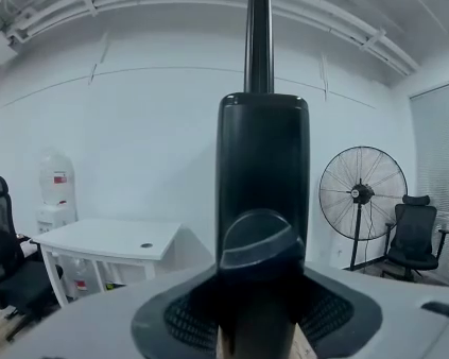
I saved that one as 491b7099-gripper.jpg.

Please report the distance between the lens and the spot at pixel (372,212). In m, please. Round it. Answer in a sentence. Seen from the camera, the spot at pixel (372,212) lies at a depth of 1.0 metres.
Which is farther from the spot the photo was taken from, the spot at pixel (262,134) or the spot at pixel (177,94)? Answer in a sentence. Depth comparison of the spot at pixel (262,134) and the spot at pixel (177,94): the farther is the spot at pixel (177,94).
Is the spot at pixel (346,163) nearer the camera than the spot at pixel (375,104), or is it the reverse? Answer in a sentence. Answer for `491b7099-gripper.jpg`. When the spot at pixel (346,163) and the spot at pixel (375,104) are compared by distance to the camera, the closer is the spot at pixel (346,163).
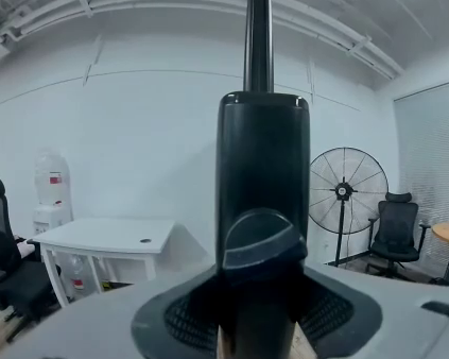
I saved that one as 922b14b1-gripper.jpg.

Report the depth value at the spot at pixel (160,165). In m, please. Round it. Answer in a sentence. Relative to the camera, the spot at pixel (160,165) sits at a depth of 1.5 metres.
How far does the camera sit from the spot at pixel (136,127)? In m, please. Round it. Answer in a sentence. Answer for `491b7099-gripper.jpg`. The spot at pixel (136,127) lies at roughly 1.4 metres from the camera.
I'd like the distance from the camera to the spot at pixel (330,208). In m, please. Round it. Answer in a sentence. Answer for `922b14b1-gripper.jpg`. From where the picture was taken, the spot at pixel (330,208) is about 1.3 metres away.
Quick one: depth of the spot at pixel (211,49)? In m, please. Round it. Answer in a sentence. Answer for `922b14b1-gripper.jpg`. The spot at pixel (211,49) lies at roughly 1.5 metres from the camera.
